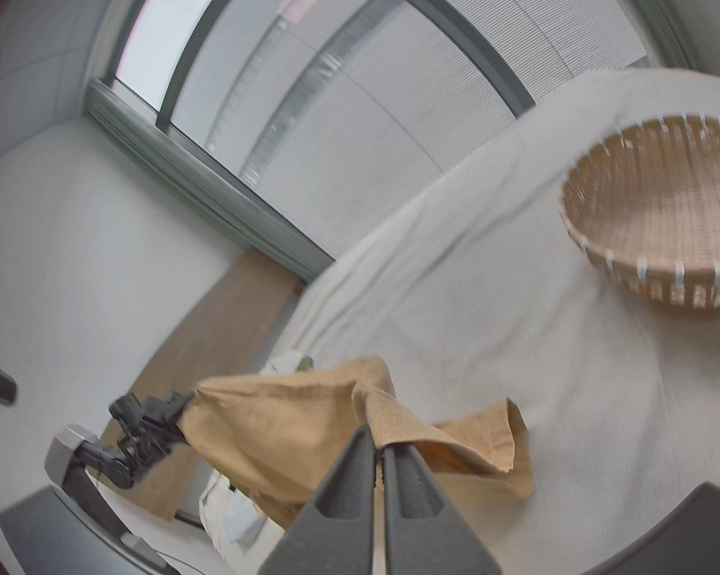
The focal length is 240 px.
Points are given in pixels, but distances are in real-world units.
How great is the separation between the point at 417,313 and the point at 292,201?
1.268m

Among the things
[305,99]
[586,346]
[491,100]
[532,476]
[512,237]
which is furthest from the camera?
[305,99]

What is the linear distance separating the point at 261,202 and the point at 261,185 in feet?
0.350

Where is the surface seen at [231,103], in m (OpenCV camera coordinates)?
(-0.768, -1.086, 1.110)

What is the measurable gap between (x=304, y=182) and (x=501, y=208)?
3.885ft

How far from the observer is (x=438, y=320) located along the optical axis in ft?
1.259

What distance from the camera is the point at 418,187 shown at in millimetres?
1200

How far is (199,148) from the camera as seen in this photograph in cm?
130.5

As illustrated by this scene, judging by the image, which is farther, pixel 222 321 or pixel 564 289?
pixel 222 321

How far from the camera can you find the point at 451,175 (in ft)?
2.905

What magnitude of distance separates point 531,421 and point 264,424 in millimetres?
253

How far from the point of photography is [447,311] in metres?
0.381

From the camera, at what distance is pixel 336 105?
1044 mm

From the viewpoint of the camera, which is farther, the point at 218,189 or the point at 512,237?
the point at 218,189

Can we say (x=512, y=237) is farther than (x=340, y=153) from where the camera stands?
No

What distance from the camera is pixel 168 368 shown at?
85.8 cm

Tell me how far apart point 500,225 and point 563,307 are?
0.245 meters

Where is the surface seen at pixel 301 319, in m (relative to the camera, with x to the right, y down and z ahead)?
(-0.293, 0.159, 1.160)

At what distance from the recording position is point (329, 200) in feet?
4.511

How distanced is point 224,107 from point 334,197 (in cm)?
90.4

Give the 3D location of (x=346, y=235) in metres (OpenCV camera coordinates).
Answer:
(-0.086, -0.325, 1.486)

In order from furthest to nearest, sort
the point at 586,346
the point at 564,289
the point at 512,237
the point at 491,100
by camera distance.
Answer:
the point at 491,100, the point at 512,237, the point at 564,289, the point at 586,346

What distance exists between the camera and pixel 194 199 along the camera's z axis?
4.311 ft
